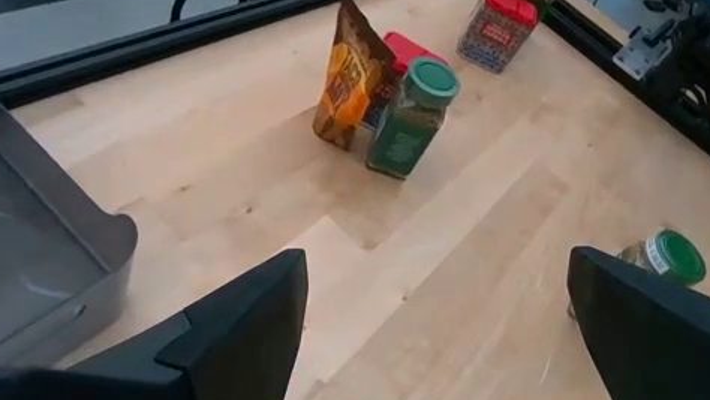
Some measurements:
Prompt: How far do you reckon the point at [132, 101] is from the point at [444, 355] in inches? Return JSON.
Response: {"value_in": 12.5}

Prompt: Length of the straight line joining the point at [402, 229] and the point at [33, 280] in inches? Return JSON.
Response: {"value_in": 10.2}

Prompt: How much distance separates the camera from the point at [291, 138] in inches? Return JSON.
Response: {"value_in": 17.1}

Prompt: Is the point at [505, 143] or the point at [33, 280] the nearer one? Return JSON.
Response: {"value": "point at [33, 280]"}

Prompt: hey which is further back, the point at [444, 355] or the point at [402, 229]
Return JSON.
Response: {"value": "point at [402, 229]"}

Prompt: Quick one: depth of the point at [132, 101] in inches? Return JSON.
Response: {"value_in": 15.8}

